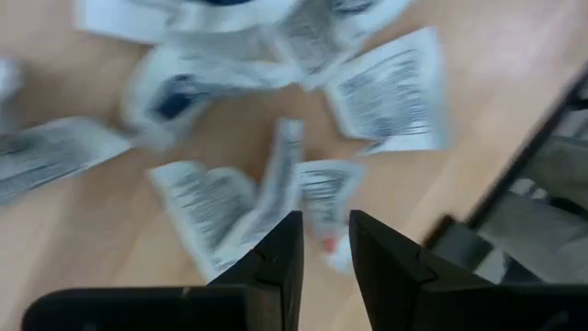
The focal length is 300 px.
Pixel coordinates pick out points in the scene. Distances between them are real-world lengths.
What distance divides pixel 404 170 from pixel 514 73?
70mm

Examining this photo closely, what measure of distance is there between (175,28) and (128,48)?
1.5cm

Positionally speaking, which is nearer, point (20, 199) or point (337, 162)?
point (20, 199)

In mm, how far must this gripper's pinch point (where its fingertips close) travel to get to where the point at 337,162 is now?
26

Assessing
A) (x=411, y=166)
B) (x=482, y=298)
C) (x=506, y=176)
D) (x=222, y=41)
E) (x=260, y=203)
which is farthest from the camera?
(x=506, y=176)

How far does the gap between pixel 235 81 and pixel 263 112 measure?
19mm

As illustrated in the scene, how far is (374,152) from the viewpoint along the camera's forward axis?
11.9cm

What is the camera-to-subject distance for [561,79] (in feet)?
0.497

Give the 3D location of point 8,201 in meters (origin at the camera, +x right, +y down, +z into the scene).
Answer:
(-0.084, 0.010, 0.086)

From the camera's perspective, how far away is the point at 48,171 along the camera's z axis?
85 millimetres

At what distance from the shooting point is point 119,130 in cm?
9.0

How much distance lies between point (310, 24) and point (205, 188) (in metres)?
0.065

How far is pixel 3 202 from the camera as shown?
0.273ft

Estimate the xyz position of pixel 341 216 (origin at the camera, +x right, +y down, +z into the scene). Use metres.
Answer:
(0.020, 0.021, 0.134)

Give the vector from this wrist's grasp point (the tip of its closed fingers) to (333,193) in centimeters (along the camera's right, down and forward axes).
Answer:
(0.6, -0.8, 1.8)

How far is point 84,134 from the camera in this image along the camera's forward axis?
3.41 inches

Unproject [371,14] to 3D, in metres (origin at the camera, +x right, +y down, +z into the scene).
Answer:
(0.024, -0.050, 0.095)

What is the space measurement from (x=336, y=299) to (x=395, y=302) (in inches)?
3.85

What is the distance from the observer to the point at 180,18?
3.10 inches

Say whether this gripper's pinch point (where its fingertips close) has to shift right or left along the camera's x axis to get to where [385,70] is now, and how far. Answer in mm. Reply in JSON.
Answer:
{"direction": "right", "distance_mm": 23}

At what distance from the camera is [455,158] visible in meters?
0.146

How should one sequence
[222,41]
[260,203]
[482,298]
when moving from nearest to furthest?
[482,298], [222,41], [260,203]

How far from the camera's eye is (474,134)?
0.475 feet

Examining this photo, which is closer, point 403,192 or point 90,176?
point 90,176

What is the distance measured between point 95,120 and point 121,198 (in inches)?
1.05

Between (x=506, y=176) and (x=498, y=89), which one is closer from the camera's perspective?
(x=498, y=89)

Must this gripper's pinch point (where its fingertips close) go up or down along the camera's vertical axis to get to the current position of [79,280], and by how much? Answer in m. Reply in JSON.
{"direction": "down", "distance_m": 0.021}
